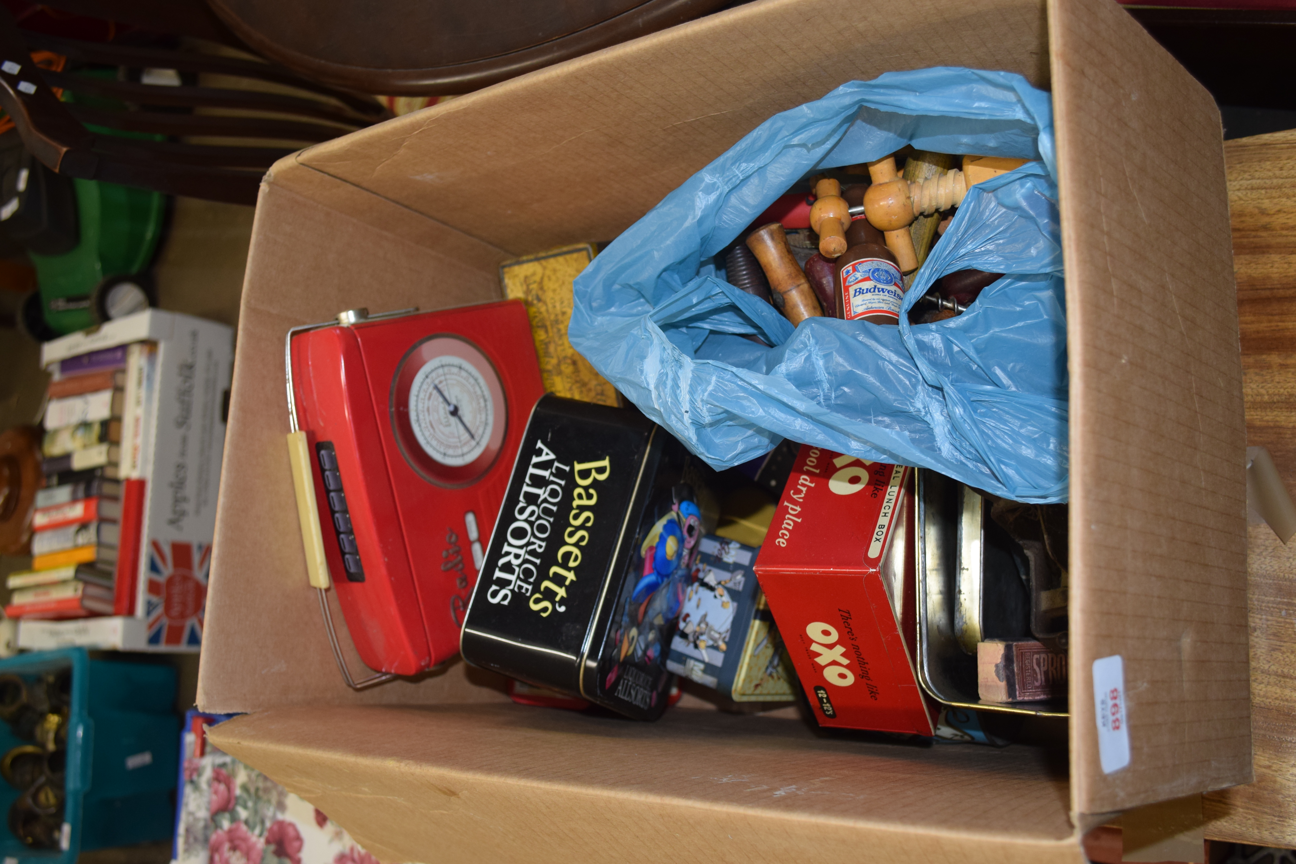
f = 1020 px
the black liquorice allsorts tin located at <590, 556> depth from viewpoint ... 0.685 m
true width of the blue plastic bag located at <841, 364> ... 0.283 m
the black liquorice allsorts tin located at <590, 556> longest dimension ... 0.199 m
